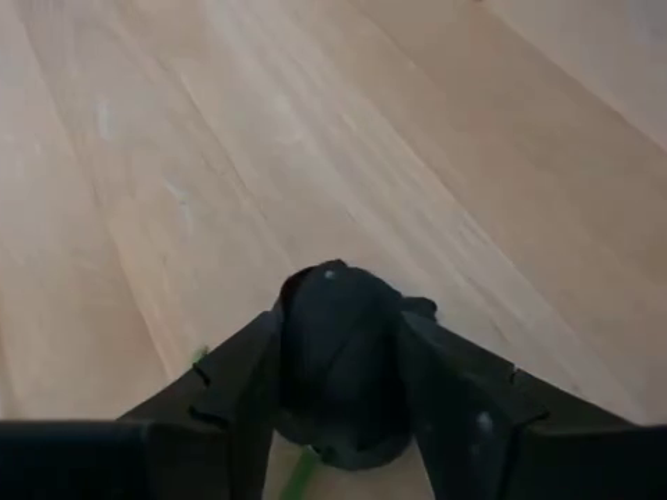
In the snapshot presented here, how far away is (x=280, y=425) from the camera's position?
0.325 ft

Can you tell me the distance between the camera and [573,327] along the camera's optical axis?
0.098 meters

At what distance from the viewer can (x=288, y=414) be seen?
0.097 meters

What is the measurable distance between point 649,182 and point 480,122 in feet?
0.127

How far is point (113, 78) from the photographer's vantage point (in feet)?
0.456

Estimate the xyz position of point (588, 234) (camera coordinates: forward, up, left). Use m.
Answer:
(0.104, 0.004, -0.056)

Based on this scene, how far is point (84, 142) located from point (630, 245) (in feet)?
0.488

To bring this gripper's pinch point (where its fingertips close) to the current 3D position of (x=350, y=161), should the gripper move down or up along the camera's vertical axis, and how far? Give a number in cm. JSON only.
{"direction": "up", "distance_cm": 4.2}

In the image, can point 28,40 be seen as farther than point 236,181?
Yes

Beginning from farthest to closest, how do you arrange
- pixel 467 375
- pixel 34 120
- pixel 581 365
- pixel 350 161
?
pixel 34 120, pixel 350 161, pixel 581 365, pixel 467 375

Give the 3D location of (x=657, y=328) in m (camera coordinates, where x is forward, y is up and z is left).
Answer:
(0.096, -0.016, -0.065)

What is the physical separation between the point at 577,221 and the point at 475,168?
25mm

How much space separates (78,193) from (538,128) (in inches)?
5.00

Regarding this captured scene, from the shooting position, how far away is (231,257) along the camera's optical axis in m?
0.114

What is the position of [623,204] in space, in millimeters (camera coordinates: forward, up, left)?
(105, 10, -64)

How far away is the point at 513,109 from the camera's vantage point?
11.5 centimetres

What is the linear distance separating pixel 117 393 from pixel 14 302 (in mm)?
45

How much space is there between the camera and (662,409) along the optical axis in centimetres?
9.2

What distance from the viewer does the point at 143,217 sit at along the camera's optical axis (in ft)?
0.397

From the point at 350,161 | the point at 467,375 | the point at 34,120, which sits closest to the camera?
the point at 467,375

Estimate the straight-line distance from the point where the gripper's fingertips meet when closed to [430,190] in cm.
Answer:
4.1

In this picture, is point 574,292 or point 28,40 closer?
point 574,292

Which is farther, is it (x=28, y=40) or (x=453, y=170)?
(x=28, y=40)

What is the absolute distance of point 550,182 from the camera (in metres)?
0.108

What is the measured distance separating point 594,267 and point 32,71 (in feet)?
0.591

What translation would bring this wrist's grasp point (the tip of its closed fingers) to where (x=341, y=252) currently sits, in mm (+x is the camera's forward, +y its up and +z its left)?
(1, 19, -1)

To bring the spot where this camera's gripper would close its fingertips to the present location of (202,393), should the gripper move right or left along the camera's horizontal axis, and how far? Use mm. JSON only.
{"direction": "left", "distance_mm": 19}
